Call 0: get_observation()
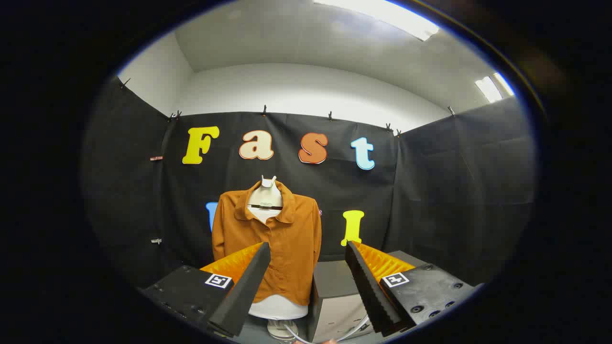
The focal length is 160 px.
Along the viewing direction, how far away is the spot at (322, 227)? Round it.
about 101 centimetres
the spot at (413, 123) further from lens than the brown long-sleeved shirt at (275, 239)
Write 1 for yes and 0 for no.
1
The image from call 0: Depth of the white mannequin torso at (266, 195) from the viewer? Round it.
about 57 centimetres
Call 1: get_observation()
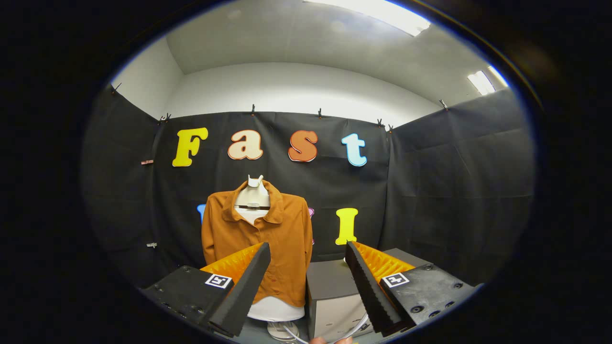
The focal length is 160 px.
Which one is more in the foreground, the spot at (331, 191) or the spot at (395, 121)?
the spot at (331, 191)
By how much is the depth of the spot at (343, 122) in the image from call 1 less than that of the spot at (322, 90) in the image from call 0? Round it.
18 centimetres
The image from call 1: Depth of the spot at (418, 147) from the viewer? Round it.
about 98 centimetres
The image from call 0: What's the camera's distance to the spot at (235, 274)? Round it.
about 8 centimetres
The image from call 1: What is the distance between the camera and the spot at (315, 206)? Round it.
about 101 centimetres
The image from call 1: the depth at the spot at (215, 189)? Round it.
about 84 centimetres
